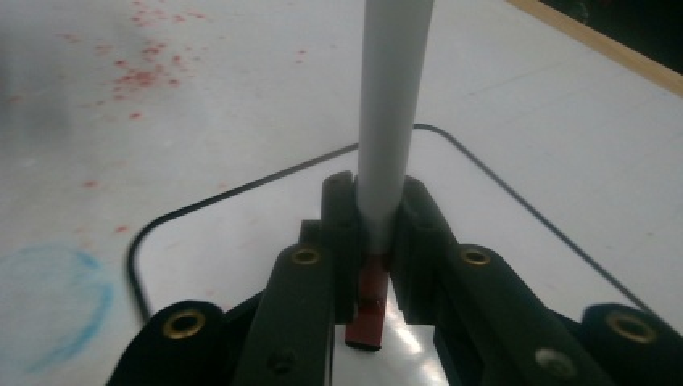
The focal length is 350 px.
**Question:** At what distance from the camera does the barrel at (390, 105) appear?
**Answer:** 7.0 centimetres

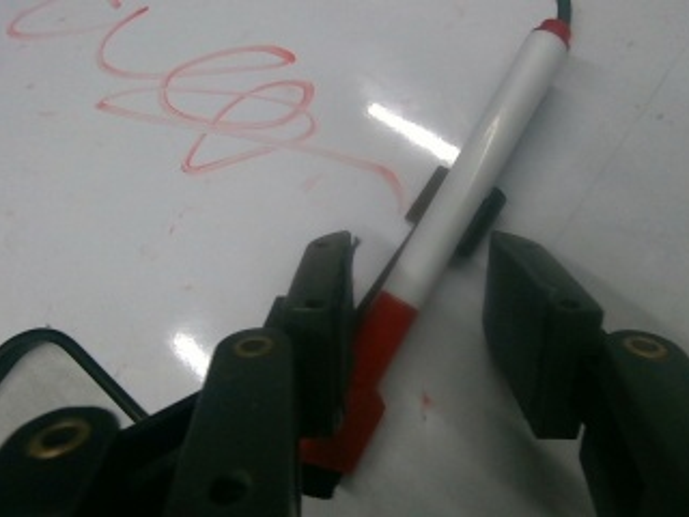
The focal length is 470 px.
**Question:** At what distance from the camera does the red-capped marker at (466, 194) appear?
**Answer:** 10.6 centimetres

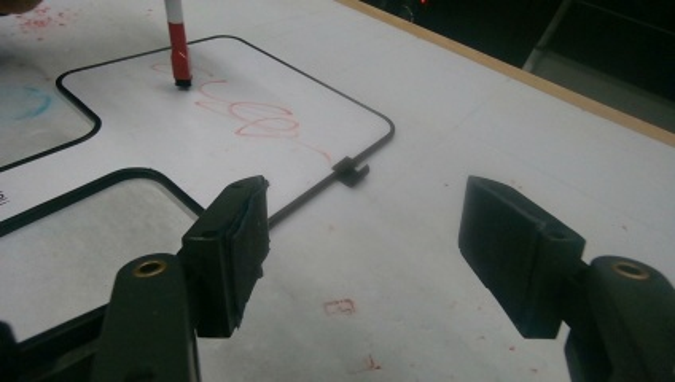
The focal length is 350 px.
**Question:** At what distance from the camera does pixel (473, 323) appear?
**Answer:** 16.2 centimetres

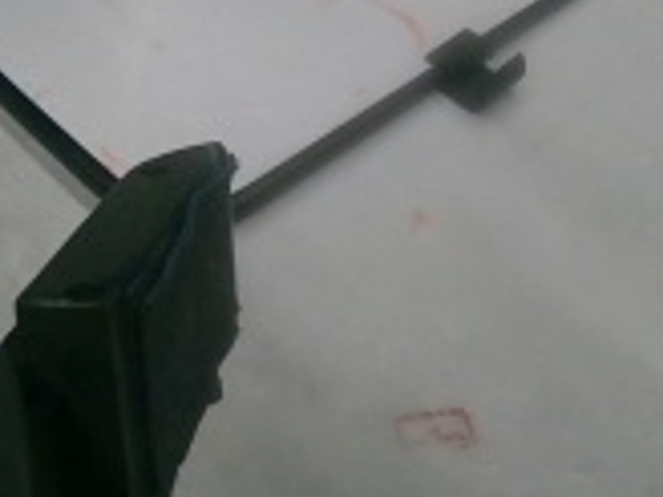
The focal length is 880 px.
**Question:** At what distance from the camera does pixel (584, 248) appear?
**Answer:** 18.1 centimetres

